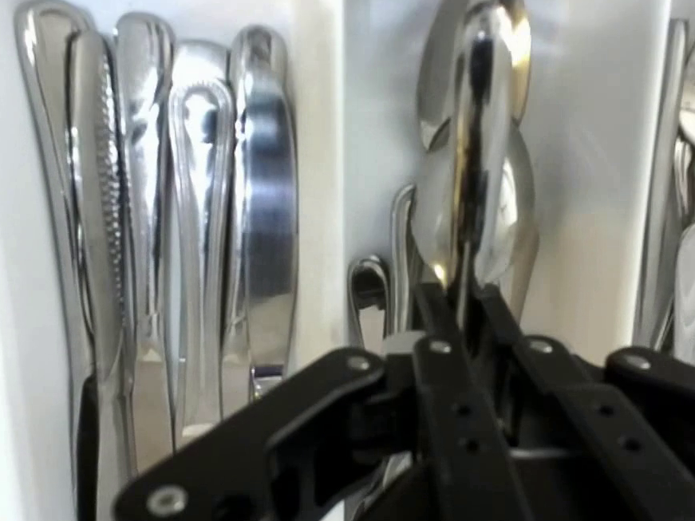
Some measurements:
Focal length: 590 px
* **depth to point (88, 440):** 19.7 cm
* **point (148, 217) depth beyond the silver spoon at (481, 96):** 4.7 cm
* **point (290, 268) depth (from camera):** 19.8 cm
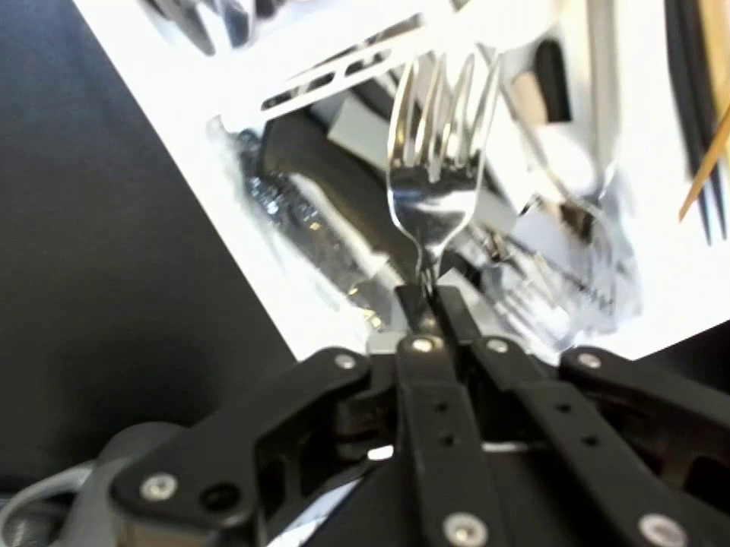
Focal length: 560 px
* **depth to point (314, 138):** 22.9 cm
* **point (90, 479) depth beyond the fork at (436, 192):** 13.9 cm
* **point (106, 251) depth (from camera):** 27.4 cm
